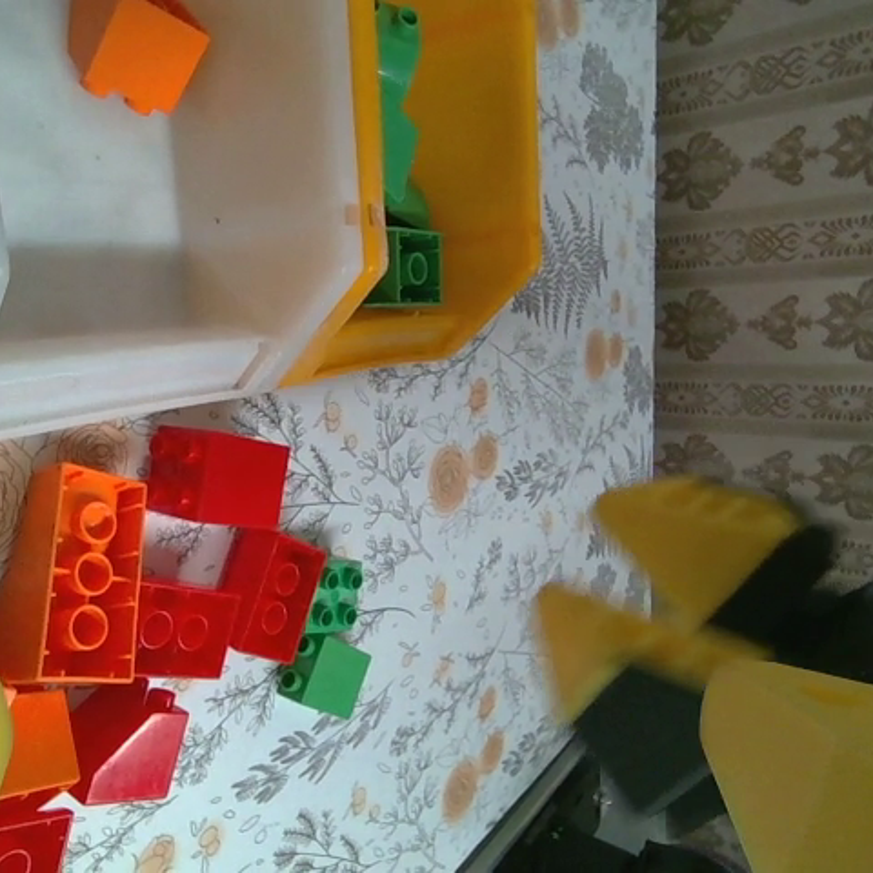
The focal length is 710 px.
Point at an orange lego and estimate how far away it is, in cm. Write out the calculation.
Pixel: (135, 44)
Edges: (71, 58), (200, 58)
Size in the image = 200 - 71 = 129 px
Physical size ~ 3.9 cm
Depth = focal length * physical size / size in the image = 710 * 3.9 / 129 = 21.5 cm
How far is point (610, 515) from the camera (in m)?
0.263
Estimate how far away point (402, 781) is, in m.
0.396
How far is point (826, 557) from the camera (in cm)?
22.7
